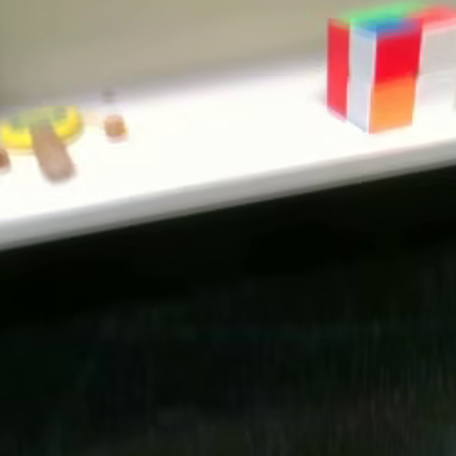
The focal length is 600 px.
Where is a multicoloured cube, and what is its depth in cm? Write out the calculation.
Location: (398, 40)
Opposite edges: (396, 4), (396, 128)
Size in pixels = 128 − 4 = 124 px
Real size ≈ 6.3 cm
Depth = focal length × real size ÷ size in pixels = 600 × 6.3 ÷ 124 = 30.5 cm
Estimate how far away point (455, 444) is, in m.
0.25
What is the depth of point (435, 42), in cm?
28.6
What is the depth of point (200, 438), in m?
0.27
